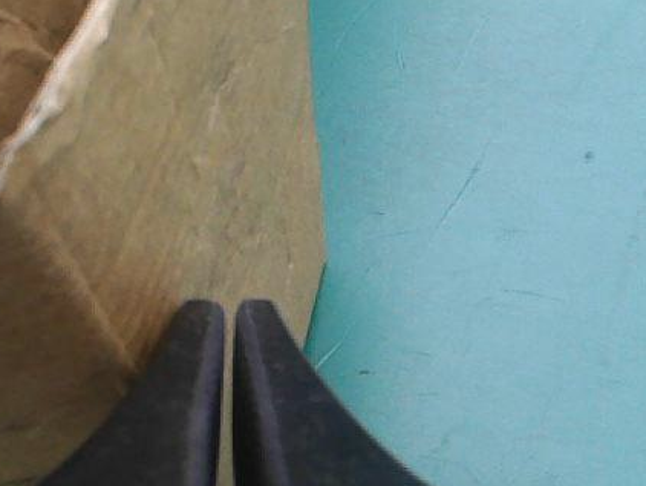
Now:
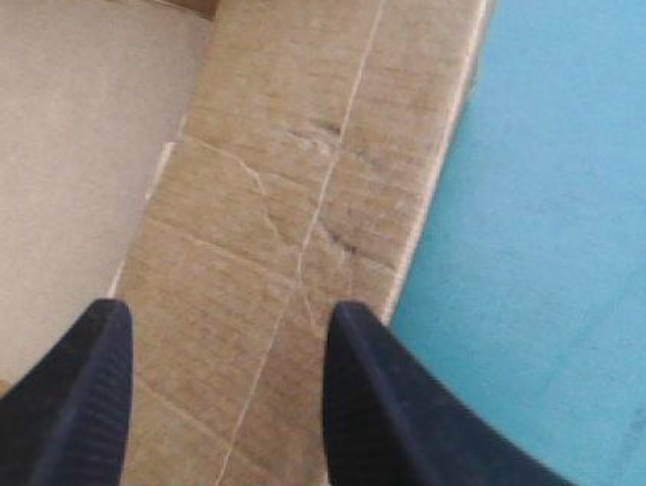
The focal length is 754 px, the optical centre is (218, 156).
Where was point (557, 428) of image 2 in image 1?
[595, 116]
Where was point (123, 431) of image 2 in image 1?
on the gripper
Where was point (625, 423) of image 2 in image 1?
out of view
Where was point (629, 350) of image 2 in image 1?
out of view
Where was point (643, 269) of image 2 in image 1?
out of view
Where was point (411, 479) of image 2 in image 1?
on the gripper
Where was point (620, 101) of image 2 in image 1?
out of view
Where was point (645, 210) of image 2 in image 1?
out of view
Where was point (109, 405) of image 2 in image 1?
on the gripper
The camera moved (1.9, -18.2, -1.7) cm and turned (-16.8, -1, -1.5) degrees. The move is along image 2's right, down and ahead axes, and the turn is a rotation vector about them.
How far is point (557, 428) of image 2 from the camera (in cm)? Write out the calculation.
Same point in image 1: (595, 116)
Lens distortion: small
Corrected for the turn = (595, 116) rotated by (16.8, 1, 1.5) degrees = (639, -106)
Disparity in y = -106 - 428 = -534 px
Pixels from centre = -106 - 156 = -262 px
Depth = (focal length · move down - pixels from centre · move ahead) / disparity = (754 · (-18.2) - (-262) · (-1.7)) / (-534) = (-13722.8 - 445.4) / (-534) = -14168.2 / (-534) = 26.5 cm
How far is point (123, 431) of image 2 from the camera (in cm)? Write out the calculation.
Same point in image 1: it moves with the camera, so can't triangulate
Depth by eye ≈ 11.4 cm
